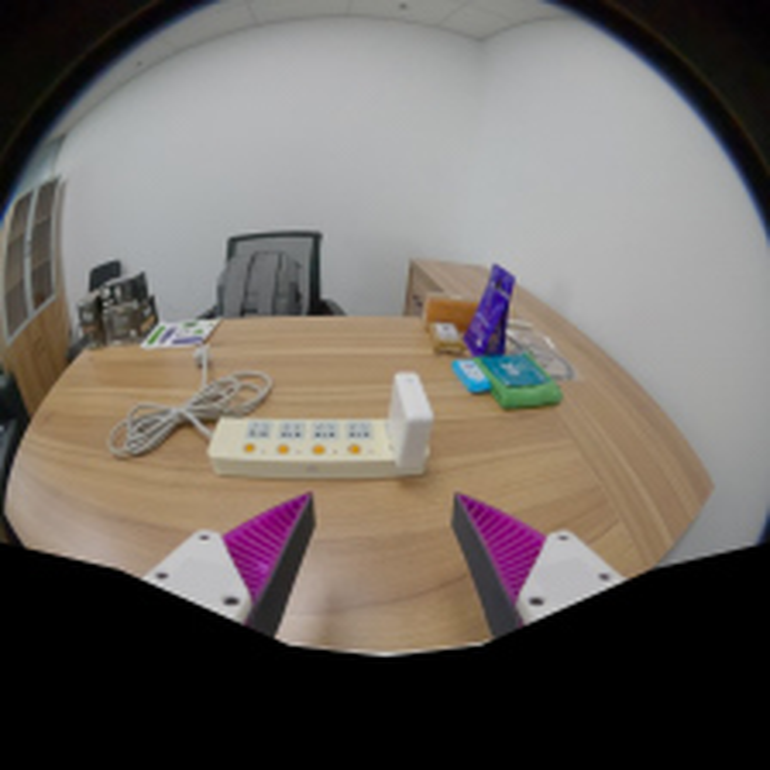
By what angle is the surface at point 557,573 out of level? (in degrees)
37°
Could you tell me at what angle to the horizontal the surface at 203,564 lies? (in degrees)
34°
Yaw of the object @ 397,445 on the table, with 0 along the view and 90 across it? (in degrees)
82°
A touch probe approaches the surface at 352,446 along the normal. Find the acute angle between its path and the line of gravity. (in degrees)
2°
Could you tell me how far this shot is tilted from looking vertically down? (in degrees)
55°
